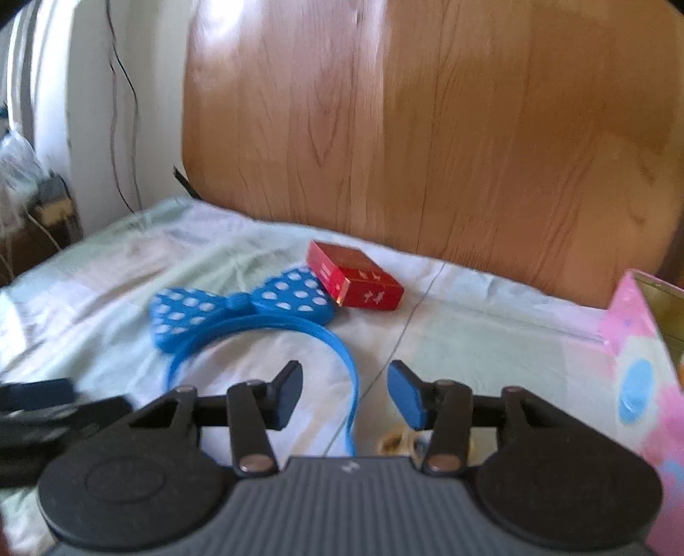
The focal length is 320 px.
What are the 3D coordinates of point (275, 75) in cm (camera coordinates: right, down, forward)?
(-9.5, -27.9, 32.6)

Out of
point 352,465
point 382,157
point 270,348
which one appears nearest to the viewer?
point 352,465

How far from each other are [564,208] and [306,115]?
31.7 cm

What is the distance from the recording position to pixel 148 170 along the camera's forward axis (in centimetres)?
51.1

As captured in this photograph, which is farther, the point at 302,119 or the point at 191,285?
the point at 302,119

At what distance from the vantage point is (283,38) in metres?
0.294

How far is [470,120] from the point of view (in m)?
0.271

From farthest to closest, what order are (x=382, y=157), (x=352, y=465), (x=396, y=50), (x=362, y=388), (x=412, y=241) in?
(x=412, y=241)
(x=382, y=157)
(x=396, y=50)
(x=362, y=388)
(x=352, y=465)

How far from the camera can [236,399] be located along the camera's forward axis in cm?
8.3

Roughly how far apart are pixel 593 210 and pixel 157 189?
70.7 cm

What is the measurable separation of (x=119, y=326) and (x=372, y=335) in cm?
21.5

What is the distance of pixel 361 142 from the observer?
0.331 m

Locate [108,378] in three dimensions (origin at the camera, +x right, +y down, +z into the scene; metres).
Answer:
(-0.176, 0.061, 0.177)

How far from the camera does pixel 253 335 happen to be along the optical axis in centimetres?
23.4

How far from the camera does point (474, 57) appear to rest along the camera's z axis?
23.1 cm

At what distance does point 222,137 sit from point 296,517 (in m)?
0.489

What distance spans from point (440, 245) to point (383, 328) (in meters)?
0.164

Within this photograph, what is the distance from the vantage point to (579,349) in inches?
9.17

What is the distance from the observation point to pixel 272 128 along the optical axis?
0.367 meters

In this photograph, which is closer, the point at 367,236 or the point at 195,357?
the point at 195,357

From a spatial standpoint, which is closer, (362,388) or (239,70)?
(362,388)

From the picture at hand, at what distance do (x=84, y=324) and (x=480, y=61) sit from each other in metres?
0.454

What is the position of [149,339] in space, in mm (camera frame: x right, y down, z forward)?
(-160, 35, 216)
